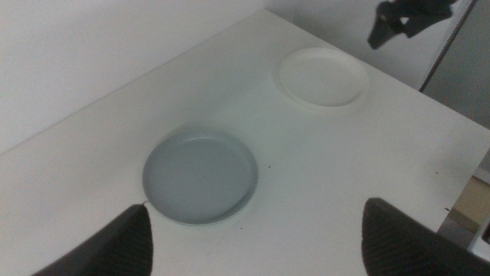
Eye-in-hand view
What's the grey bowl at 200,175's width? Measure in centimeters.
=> 18.5 cm
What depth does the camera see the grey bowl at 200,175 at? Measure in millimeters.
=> 591 mm
